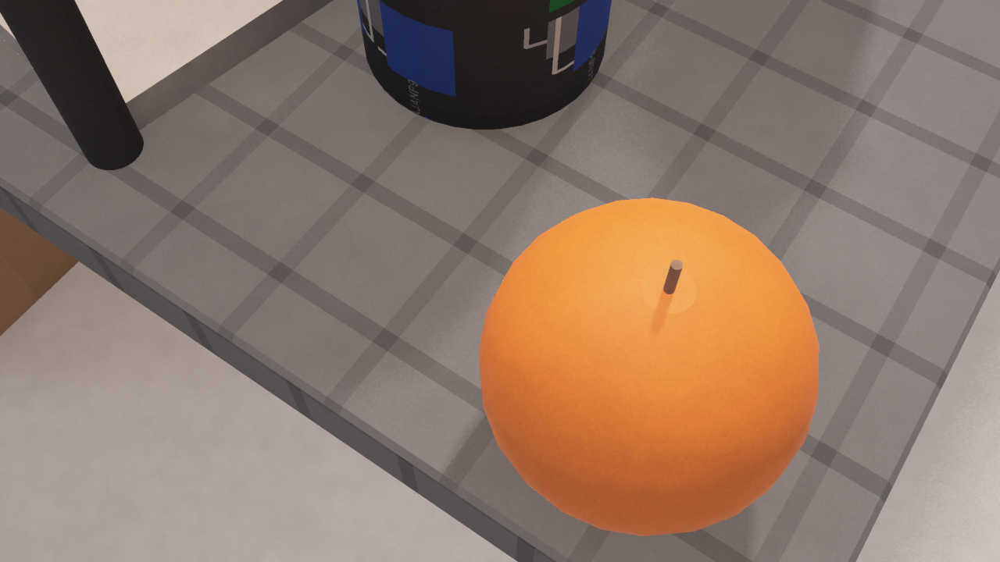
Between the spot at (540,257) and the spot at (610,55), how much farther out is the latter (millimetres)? Approximately 117 mm.
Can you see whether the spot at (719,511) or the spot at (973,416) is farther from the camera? The spot at (973,416).
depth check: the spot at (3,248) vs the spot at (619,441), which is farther The spot at (3,248).
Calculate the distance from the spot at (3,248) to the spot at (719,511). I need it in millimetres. Approximately 1221 mm.
